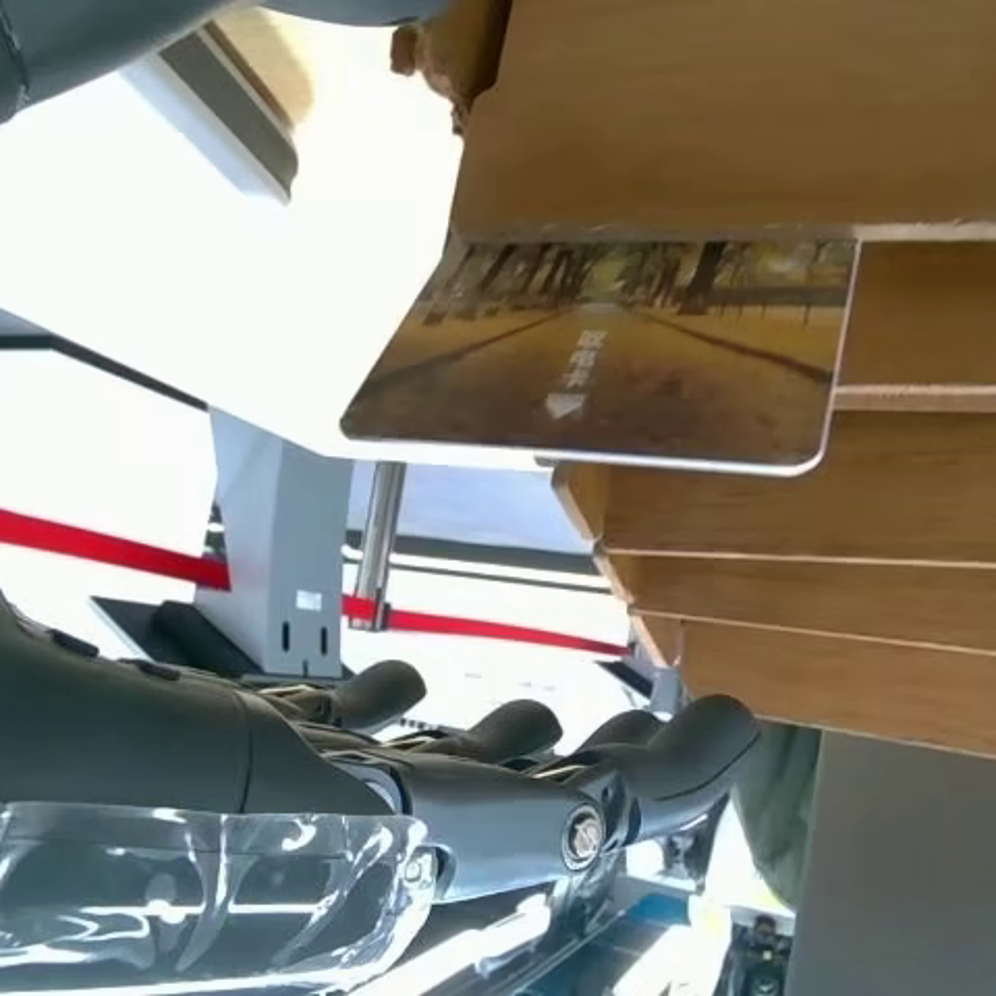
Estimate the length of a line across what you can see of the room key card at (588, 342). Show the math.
Actual size ~ 5.2 cm
Edge pixels: (399, 330), (834, 359)
Size in pixels = sqrt((834 - 399)**2 + (359 - 330)**2) = 436 px
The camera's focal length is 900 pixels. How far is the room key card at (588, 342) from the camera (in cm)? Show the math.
Depth = focal length * actual size / size in pixels = 900 * 5.2 / 436 = 10.7 cm
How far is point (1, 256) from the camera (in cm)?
37.9
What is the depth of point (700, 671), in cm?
21.9
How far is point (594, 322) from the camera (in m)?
0.10
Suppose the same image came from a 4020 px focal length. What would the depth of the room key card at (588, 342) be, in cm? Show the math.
Depth = focal length * actual size / size in pixels = 4020 * 5.2 / 436 = 47.9 cm
